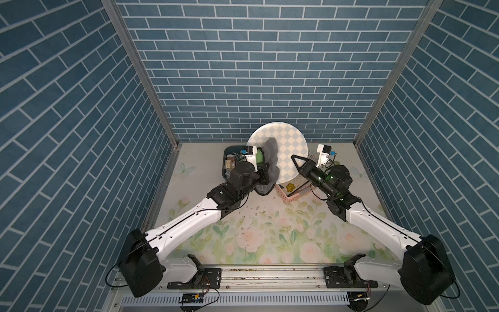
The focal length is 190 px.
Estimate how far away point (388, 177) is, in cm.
98.0
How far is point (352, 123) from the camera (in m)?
1.157
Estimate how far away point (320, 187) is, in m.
0.668
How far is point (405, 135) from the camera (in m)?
0.867
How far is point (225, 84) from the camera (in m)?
0.964
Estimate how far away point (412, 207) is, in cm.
82.4
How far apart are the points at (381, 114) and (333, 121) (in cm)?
24.8
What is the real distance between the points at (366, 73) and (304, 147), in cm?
53.7
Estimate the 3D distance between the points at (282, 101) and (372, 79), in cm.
45.3
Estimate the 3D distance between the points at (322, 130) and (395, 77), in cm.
43.5
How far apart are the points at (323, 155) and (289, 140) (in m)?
0.143
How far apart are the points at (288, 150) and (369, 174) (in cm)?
68.0
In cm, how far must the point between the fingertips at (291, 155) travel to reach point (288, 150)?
2.5
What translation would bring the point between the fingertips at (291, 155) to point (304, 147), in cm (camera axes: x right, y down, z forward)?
4.6, -3.4, -0.6
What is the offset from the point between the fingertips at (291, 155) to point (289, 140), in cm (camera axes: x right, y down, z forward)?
-0.5, -6.3, 1.6
